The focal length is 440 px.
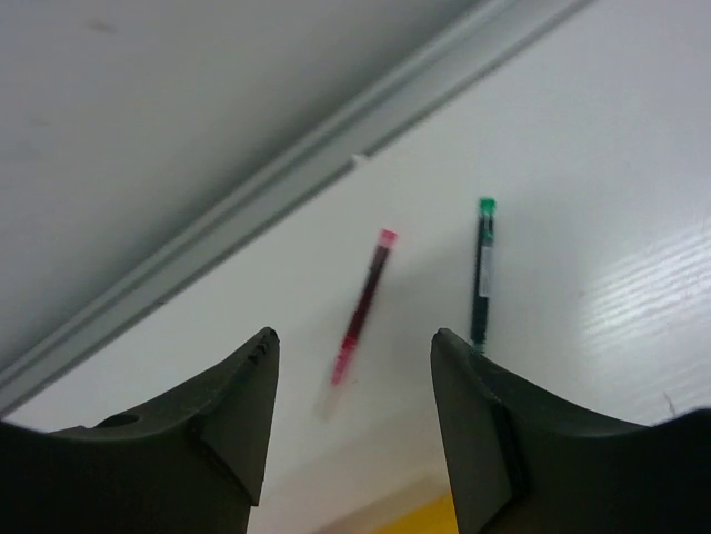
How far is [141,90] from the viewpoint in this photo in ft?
0.831

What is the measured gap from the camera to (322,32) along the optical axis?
269 millimetres

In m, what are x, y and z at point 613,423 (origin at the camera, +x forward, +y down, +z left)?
(0.069, 0.025, -0.040)

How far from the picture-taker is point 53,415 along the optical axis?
1.438ft

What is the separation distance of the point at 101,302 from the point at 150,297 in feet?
0.263

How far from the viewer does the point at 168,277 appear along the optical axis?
0.397 m

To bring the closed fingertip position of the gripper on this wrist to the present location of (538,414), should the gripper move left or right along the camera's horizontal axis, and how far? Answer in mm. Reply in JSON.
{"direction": "right", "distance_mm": 32}

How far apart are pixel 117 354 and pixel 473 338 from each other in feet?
1.072

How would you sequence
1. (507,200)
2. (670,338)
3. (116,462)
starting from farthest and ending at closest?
(507,200)
(670,338)
(116,462)

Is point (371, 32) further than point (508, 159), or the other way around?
point (371, 32)

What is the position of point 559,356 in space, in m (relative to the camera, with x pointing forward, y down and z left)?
(0.248, 0.049, -0.113)

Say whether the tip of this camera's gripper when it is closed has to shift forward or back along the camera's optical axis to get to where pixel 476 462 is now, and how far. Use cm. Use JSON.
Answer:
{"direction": "back", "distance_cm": 5.5}

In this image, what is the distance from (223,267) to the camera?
354mm

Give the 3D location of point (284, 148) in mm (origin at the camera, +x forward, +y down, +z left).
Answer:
(356, -99, 62)

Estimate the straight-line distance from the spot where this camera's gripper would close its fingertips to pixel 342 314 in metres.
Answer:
0.159

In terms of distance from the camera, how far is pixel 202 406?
0.266 ft

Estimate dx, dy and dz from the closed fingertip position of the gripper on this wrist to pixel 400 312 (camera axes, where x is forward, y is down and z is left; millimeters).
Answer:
(140, 4, -28)

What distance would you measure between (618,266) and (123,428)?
0.814 feet

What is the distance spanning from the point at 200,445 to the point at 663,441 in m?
0.066

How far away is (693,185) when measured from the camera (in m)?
0.225

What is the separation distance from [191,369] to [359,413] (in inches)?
6.11

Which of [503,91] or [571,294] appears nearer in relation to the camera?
[571,294]

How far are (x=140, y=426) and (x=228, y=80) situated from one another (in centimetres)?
25.5

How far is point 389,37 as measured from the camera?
11.57 inches

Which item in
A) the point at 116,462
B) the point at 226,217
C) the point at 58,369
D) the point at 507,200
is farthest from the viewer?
the point at 58,369

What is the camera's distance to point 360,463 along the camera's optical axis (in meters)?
0.297

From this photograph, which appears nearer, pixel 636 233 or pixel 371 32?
pixel 636 233
